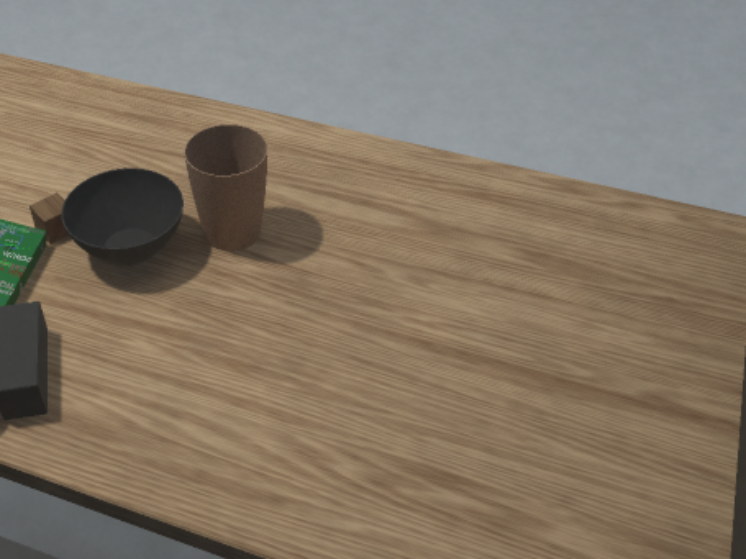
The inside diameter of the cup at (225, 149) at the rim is 3.3 inches.
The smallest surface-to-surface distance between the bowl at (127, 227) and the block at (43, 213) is 0.5 inches.
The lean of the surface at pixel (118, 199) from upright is 33 degrees.
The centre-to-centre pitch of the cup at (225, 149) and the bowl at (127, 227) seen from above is 4.5 inches.
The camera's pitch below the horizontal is 46 degrees.
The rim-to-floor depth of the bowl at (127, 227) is 2.3 inches.
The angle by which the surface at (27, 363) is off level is 0 degrees.
